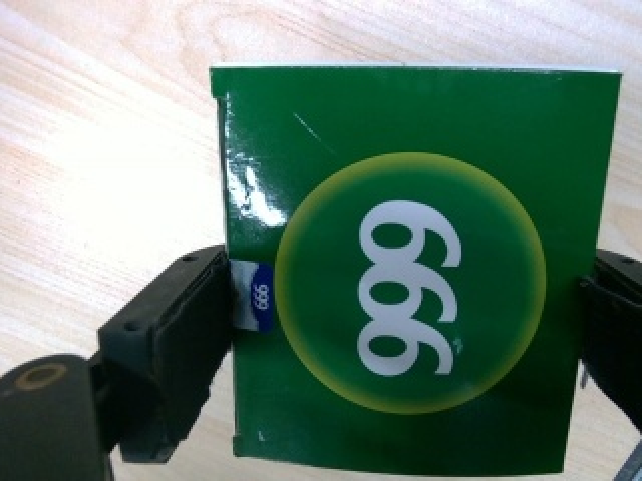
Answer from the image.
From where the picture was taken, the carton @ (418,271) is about 8 centimeters away.
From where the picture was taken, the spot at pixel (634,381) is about 7 centimeters away.
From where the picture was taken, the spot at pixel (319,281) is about 8 centimeters away.
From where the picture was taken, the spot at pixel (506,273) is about 8 centimeters away.
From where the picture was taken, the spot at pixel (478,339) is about 8 centimeters away.
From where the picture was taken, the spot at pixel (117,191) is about 18 centimeters away.
